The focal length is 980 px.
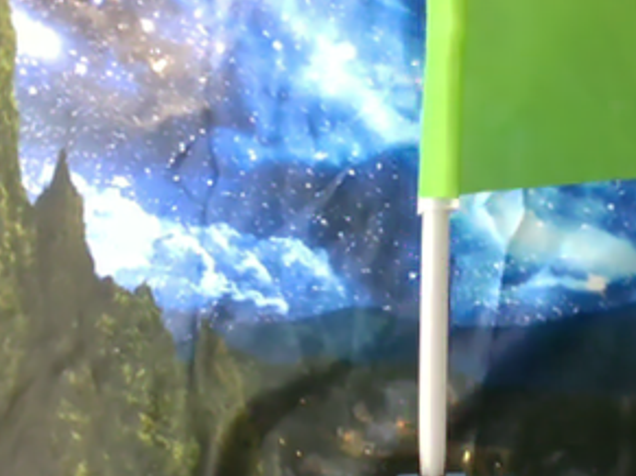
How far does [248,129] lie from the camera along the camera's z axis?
659 millimetres

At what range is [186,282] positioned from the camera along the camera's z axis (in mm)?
690

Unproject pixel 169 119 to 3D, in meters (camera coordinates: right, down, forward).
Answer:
(-0.097, -0.079, 0.672)

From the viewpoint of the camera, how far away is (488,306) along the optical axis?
63.6 centimetres

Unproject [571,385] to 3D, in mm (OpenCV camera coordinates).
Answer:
(164, 97, 630)

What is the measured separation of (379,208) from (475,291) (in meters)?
0.08

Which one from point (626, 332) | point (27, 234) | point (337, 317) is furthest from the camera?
point (27, 234)

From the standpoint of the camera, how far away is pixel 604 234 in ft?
1.99

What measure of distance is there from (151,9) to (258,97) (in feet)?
0.29

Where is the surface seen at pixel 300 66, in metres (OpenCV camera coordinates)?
(-0.011, -0.111, 0.642)

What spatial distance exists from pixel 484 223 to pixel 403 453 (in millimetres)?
168

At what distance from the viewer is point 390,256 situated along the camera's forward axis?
648 millimetres

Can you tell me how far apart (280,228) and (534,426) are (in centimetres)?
21.4

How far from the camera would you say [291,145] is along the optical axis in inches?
25.71

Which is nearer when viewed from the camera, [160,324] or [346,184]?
[346,184]

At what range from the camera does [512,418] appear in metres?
0.65

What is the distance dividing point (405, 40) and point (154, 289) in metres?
0.24

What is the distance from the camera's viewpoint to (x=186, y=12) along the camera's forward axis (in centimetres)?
65.6

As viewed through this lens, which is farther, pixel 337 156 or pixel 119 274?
pixel 119 274

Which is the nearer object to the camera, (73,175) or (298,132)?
(298,132)

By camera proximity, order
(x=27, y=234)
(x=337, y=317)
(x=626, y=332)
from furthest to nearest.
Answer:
(x=27, y=234) → (x=337, y=317) → (x=626, y=332)

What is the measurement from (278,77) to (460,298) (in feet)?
0.61

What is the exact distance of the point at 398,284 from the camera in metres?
0.65
